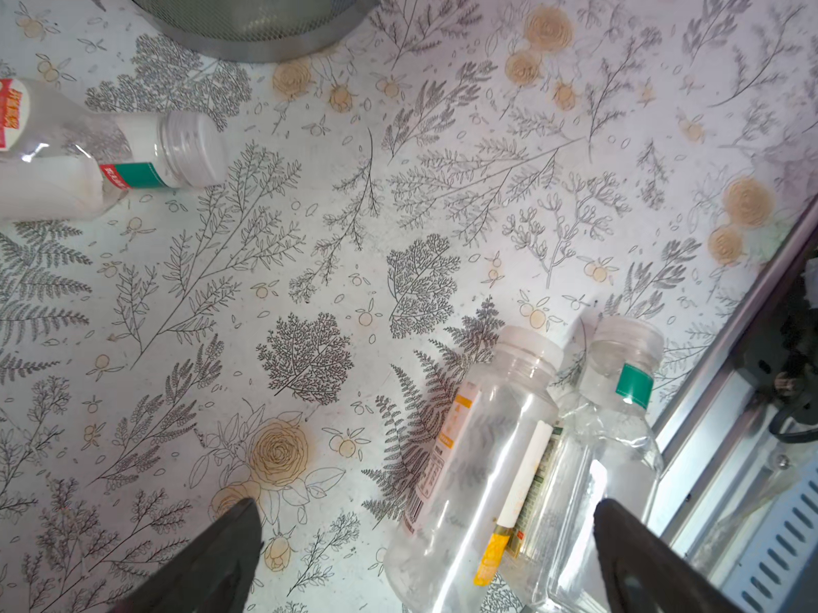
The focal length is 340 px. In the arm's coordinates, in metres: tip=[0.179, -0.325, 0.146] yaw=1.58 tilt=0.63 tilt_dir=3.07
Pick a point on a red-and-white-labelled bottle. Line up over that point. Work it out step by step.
Red-and-white-labelled bottle: at (33, 148)
Where the gripper would land: (415, 439)
Gap right in the picture ≈ -0.205 m
Gap up in the picture ≈ 0.151 m
Picture right, in the arm's axes = (cos(yaw), sin(yaw)) = (cos(1.58), sin(1.58)) = (-0.009, 1.000)
Picture up, in the arm's axes = (-sin(yaw), cos(yaw)) = (-1.000, -0.009)
Move = gap right × picture right + gap up × picture up = -0.205 × (-0.009, 1.000) + 0.151 × (-1.000, -0.009) = (-0.149, -0.206) m
Goal = tip + move = (0.179, -0.325) + (-0.149, -0.206) = (0.030, -0.531) m
Length of the move = √((-0.149)² + (-0.206)²) = 0.254 m
Lined up already (within 0.02 m)? 0.254 ≥ 0.02, so no
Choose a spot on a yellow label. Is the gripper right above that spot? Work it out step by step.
Yellow label: at (492, 558)
Where the gripper would land: (415, 439)
Gap right in the picture ≈ 0.039 m
Gap up in the picture ≈ -0.048 m
Picture right, in the arm's axes = (cos(yaw), sin(yaw)) = (cos(1.58), sin(1.58)) = (-0.009, 1.000)
Picture up, in the arm's axes = (-sin(yaw), cos(yaw)) = (-1.000, -0.009)
Move = gap right × picture right + gap up × picture up = 0.039 × (-0.009, 1.000) + (-0.048) × (-1.000, -0.009) = (0.048, 0.039) m
Goal = tip + move = (0.179, -0.325) + (0.048, 0.039) = (0.227, -0.286) m
Length of the move = √(0.048² + 0.039²) = 0.062 m
Lined up (within 0.02 m)? 0.062 ≥ 0.02, so no
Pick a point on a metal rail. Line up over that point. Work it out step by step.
Metal rail: at (723, 424)
Where the gripper would land: (415, 439)
Gap right in the picture ≈ 0.223 m
Gap up in the picture ≈ 0.007 m
Picture right, in the arm's axes = (cos(yaw), sin(yaw)) = (cos(1.58), sin(1.58)) = (-0.009, 1.000)
Picture up, in the arm's axes = (-sin(yaw), cos(yaw)) = (-1.000, -0.009)
Move = gap right × picture right + gap up × picture up = 0.223 × (-0.009, 1.000) + 0.007 × (-1.000, -0.009) = (-0.009, 0.223) m
Goal = tip + move = (0.179, -0.325) + (-0.009, 0.223) = (0.170, -0.102) m
Length of the move = √((-0.009)² + 0.223²) = 0.223 m
Lined up already (within 0.02 m)? 0.223 ≥ 0.02, so no
